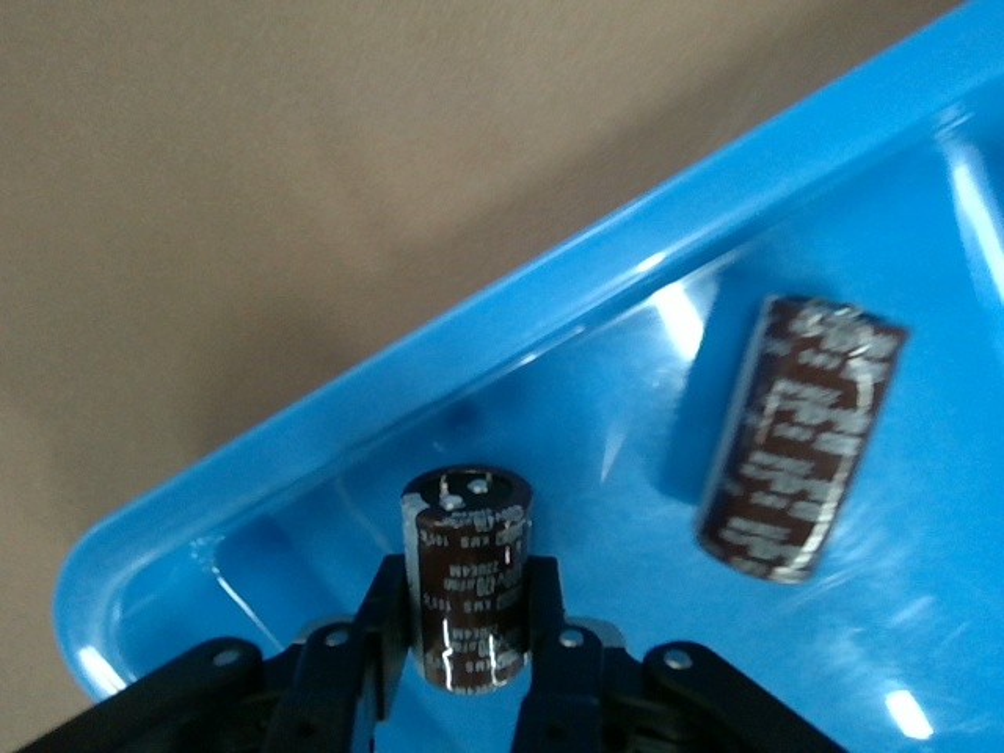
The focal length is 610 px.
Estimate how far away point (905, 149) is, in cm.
13.2
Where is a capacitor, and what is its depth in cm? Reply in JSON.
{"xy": [466, 573], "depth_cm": 13.1}
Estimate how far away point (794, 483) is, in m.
0.13
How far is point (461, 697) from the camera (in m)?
0.18
